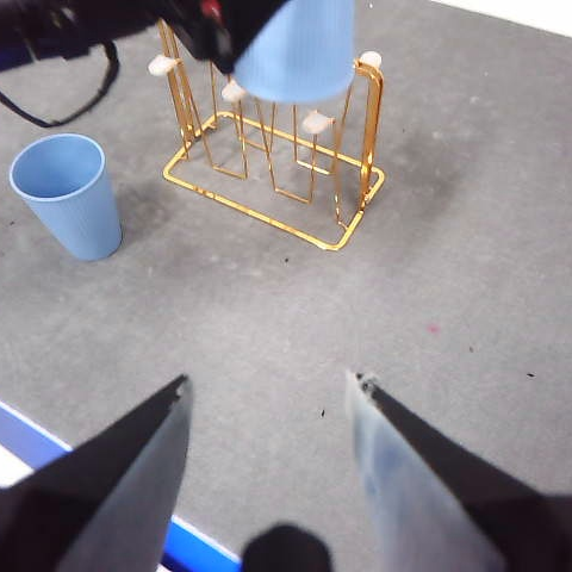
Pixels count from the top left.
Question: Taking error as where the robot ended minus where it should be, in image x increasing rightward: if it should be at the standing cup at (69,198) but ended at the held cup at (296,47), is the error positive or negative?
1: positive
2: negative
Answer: 1: positive

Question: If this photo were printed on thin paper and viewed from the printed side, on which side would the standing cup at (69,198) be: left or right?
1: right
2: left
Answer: 2: left

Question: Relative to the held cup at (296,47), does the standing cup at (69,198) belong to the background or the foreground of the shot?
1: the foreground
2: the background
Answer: 2: the background

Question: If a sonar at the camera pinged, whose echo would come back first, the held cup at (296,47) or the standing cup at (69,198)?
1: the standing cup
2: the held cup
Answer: 2: the held cup

